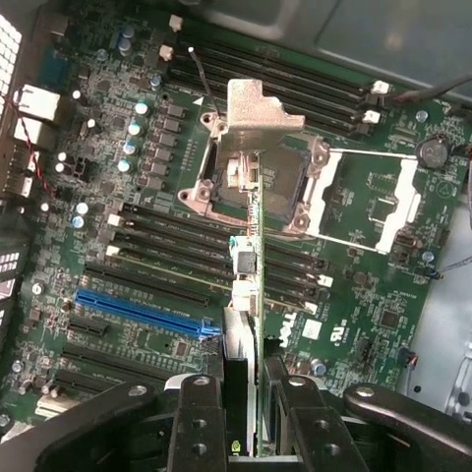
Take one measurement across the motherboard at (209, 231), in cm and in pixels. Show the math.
Actual size ~ 29.8 cm
Edges: (22, 206), (436, 262)
Apparent size = sqrt((436 - 22)**2 + (262 - 206)**2) = 418 px
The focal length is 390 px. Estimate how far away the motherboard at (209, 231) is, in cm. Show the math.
Depth = focal length * actual size / apparent size = 390 * 29.8 / 418 = 27.8 cm
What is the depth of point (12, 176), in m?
0.255
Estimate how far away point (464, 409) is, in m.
0.296
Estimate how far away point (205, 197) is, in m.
0.268
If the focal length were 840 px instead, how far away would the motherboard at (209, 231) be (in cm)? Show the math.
Depth = focal length * actual size / apparent size = 840 * 29.8 / 418 = 59.9 cm
